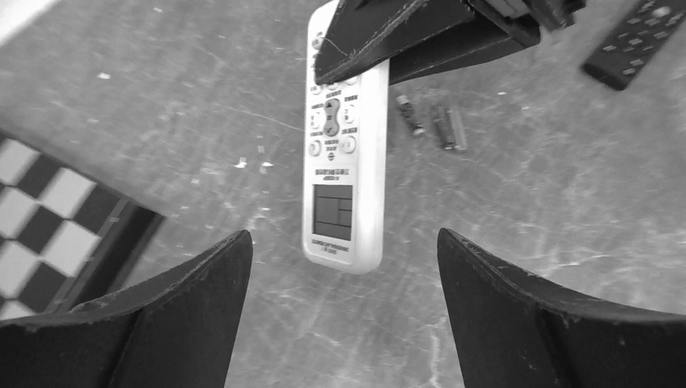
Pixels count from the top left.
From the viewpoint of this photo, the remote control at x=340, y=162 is 162 mm away.
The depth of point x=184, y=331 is 86 mm.
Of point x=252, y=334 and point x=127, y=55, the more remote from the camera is point x=127, y=55.
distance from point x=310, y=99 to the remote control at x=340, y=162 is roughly 41 mm
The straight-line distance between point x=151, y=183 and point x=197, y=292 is 279 mm.
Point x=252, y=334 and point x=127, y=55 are 332 mm apart.
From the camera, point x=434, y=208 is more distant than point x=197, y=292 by 195 mm.
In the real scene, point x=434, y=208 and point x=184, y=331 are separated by 233 mm, point to point.
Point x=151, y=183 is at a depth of 329 mm.
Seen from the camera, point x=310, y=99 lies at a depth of 179 mm.
